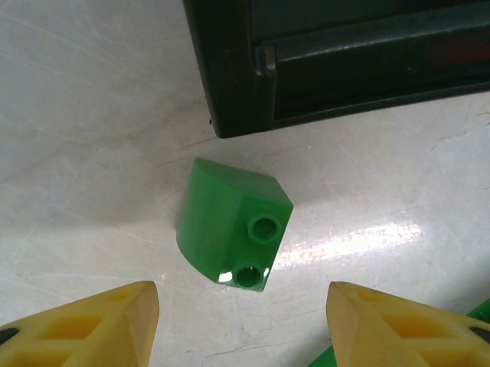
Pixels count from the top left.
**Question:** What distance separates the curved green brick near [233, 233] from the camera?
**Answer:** about 8.6 centimetres

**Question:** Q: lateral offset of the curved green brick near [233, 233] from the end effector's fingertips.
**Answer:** left 0.3 centimetres

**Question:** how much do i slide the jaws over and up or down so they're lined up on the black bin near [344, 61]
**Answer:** right 2.1 centimetres and up 6.8 centimetres

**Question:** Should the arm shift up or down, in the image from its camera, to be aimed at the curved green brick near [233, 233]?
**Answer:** up

